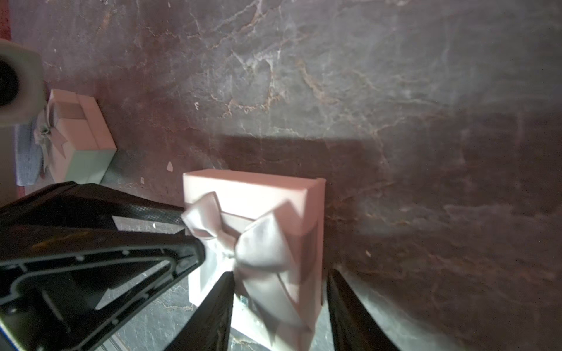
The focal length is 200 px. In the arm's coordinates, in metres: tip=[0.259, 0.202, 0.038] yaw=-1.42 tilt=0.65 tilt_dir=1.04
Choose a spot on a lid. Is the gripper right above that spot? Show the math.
Lid: pixel (252, 188)
Where the gripper would land: (278, 284)
Gap right in the picture ~ -0.007 m
Gap up in the picture ~ 0.045 m
Picture right, in the arm's axes = (cos(yaw), sin(yaw)) = (cos(-1.42), sin(-1.42)) = (0.150, -0.989)
Picture up, in the arm's axes = (-sin(yaw), cos(yaw)) = (0.989, 0.150)
Move = gap right * picture right + gap up * picture up = -0.007 * (0.150, -0.989) + 0.045 * (0.989, 0.150) = (0.043, 0.014) m
Goal = tip + move = (0.259, 0.202) + (0.043, 0.014) = (0.302, 0.216) m
Distance to move = sqrt(0.043**2 + 0.014**2) = 0.045 m
Lined up (within 0.02 m)? 0.045 >= 0.02, so no
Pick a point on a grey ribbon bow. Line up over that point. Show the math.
Grey ribbon bow: pixel (258, 243)
Where the gripper would land: (278, 284)
Gap right in the picture ~ -0.001 m
Gap up in the picture ~ 0.023 m
Picture right, in the arm's axes = (cos(yaw), sin(yaw)) = (cos(-1.42), sin(-1.42)) = (0.150, -0.989)
Picture up, in the arm's axes = (-sin(yaw), cos(yaw)) = (0.989, 0.150)
Move = gap right * picture right + gap up * picture up = -0.001 * (0.150, -0.989) + 0.023 * (0.989, 0.150) = (0.023, 0.004) m
Goal = tip + move = (0.259, 0.202) + (0.023, 0.004) = (0.282, 0.206) m
Distance to move = sqrt(0.023**2 + 0.004**2) = 0.023 m
Lined up already (within 0.02 m)? 0.023 >= 0.02, so no
